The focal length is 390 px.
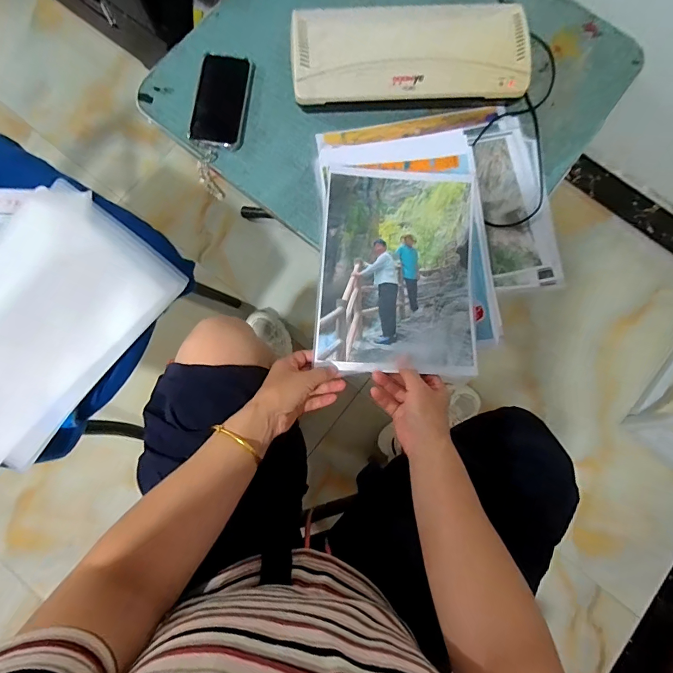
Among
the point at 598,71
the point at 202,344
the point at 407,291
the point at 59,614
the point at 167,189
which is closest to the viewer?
the point at 59,614

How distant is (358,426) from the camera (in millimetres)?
950

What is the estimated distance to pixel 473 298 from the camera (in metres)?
0.552

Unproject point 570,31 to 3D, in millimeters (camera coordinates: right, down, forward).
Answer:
(381, -497, 641)

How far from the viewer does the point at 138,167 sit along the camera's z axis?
1.099m

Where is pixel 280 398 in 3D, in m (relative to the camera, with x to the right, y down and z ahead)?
(-0.063, 0.070, 0.446)

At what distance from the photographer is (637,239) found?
3.484 feet

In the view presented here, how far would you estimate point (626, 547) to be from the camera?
3.032ft

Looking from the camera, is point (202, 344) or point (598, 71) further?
point (598, 71)

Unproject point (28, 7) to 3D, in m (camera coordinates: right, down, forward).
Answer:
(-0.925, -0.987, 1.170)

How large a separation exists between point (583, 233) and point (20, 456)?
1279 mm

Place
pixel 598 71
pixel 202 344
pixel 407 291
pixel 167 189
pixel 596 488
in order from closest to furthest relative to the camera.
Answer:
1. pixel 202 344
2. pixel 407 291
3. pixel 598 71
4. pixel 596 488
5. pixel 167 189

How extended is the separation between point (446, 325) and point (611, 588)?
33.09 inches

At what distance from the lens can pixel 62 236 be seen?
0.532m

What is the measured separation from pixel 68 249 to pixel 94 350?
0.468 ft

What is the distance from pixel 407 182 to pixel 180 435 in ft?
1.499

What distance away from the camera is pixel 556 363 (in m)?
1.018

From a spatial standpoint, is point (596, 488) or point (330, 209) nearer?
point (330, 209)

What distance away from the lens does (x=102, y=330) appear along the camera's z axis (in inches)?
21.08

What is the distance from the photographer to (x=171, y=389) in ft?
1.587

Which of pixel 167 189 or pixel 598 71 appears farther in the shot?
pixel 167 189

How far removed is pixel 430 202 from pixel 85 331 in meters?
0.515

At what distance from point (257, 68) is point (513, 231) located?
46.2 centimetres
